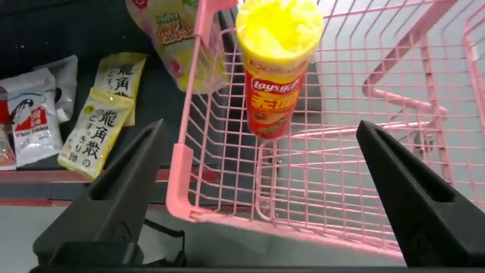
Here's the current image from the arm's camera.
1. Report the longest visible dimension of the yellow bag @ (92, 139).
About 18.4 centimeters
